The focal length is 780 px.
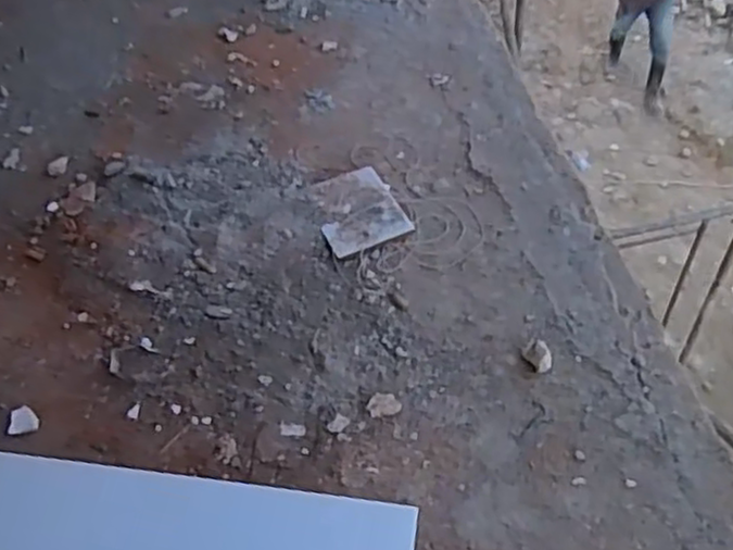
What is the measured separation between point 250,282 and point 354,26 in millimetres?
592

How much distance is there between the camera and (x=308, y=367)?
2.857 ft

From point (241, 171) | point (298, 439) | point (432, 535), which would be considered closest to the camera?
point (432, 535)

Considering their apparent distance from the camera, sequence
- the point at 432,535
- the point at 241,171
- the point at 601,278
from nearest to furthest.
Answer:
the point at 432,535
the point at 601,278
the point at 241,171

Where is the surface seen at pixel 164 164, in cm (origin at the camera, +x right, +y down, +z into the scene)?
(-28.4, -15.4, 110.0)

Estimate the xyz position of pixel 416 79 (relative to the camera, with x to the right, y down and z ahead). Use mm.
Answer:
(77, -302, 1232)

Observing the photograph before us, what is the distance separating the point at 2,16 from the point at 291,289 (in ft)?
2.78

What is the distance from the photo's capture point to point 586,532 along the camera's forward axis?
0.74 meters

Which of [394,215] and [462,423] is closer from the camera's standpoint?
[462,423]

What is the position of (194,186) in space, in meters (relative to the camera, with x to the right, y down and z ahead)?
(-0.232, -0.119, 1.058)

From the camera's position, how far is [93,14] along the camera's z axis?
4.568 feet

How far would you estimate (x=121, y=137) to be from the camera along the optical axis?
1.16m

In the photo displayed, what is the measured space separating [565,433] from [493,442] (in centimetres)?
7.5

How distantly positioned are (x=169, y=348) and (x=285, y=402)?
161 millimetres

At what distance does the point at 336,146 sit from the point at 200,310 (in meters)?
0.34

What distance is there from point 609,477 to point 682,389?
0.453 feet

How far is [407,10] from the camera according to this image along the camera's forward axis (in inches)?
53.36

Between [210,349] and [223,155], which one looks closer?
[210,349]

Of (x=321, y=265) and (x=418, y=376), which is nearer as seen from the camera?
(x=418, y=376)

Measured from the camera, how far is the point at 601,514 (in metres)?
0.75

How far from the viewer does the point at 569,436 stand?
2.656ft

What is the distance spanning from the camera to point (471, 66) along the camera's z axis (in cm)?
123.6

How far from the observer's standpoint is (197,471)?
2.624 feet
